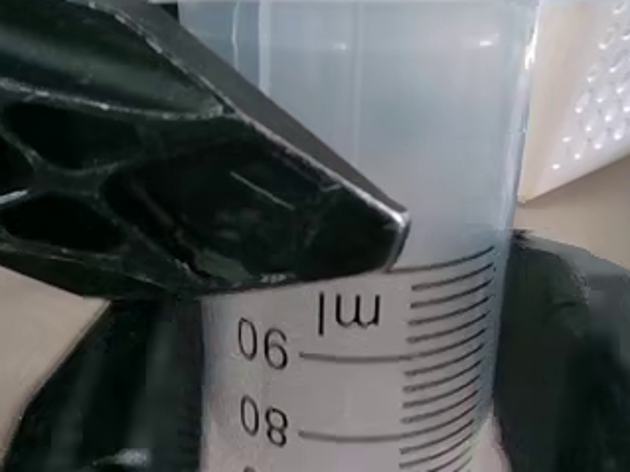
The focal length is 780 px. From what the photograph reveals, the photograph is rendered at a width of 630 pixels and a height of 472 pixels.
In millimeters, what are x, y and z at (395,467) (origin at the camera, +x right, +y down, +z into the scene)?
(9, 27, 92)

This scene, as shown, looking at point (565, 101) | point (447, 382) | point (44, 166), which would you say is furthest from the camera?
point (565, 101)

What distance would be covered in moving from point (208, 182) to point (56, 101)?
14mm

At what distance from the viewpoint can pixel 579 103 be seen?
0.323 meters

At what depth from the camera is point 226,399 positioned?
0.091m

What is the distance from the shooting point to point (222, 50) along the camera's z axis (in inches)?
2.92

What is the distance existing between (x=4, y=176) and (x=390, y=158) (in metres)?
0.036

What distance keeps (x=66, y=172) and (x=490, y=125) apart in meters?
0.043

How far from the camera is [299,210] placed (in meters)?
0.069

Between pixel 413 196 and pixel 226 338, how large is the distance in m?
0.026

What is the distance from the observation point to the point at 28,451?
6.2cm

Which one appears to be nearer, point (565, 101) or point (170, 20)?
point (170, 20)

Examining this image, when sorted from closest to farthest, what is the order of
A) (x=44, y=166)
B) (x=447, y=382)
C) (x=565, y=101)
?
1. (x=44, y=166)
2. (x=447, y=382)
3. (x=565, y=101)

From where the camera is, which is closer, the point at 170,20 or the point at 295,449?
the point at 170,20

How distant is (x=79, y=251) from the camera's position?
7.1cm

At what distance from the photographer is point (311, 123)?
75 millimetres

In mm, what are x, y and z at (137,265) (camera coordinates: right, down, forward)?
(-16, 3, 71)

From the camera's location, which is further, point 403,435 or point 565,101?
point 565,101

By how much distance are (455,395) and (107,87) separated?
0.173 feet

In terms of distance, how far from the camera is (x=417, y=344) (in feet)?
0.279

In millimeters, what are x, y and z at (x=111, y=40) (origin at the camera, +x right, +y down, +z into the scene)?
(-17, -16, 64)

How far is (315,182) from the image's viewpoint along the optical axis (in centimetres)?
6.9
